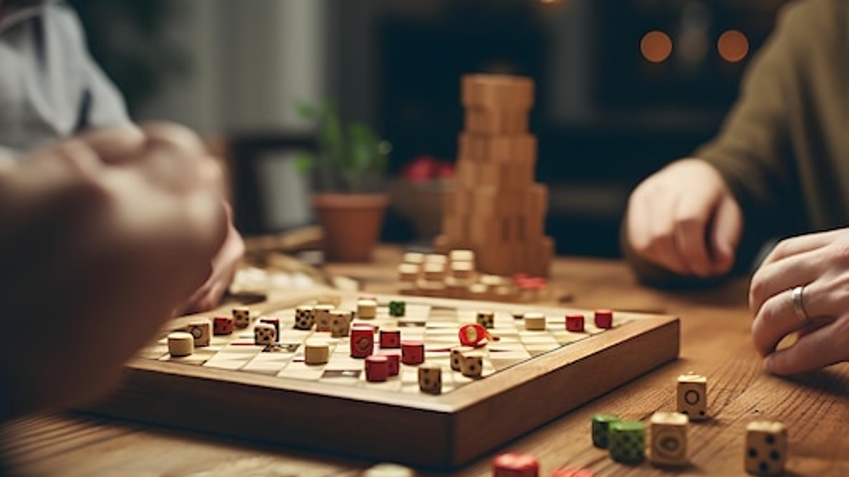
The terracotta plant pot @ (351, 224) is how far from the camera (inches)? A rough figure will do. Approx. 67 in.
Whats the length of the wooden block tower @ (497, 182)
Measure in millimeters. Approx. 182 mm.
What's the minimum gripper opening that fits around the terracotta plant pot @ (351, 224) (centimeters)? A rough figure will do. Approx. 7 cm.
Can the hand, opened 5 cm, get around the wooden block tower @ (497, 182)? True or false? False.
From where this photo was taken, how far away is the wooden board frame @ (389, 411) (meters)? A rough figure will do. Approx. 0.86 m.
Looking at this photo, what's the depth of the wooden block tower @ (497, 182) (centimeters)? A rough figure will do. Approx. 150 cm.
